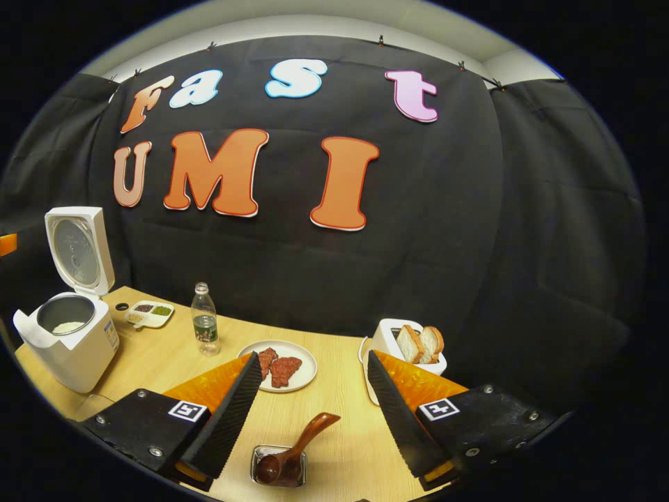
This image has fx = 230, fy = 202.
[request] Judging from the image, how far is the surface at (x=308, y=129) from the surface at (x=435, y=275)?
(A) 31.4 centimetres
(B) 64.3 centimetres
[reply] B
[request] i need the depth for the surface at (x=259, y=235)
(A) 90.3 centimetres
(B) 62.8 centimetres
(C) 43.7 centimetres
(D) 129.9 centimetres
[reply] B
[request] Tell me the distance from the camera to the surface at (x=308, y=129).
(A) 54.8 centimetres
(B) 145.0 centimetres
(C) 89.1 centimetres
[reply] A
[request] What distance separates the surface at (x=279, y=172) from the surface at (x=283, y=217)?
(A) 108.6 centimetres
(B) 55.9 centimetres
(C) 14.8 centimetres
(D) 28.8 centimetres
[reply] C
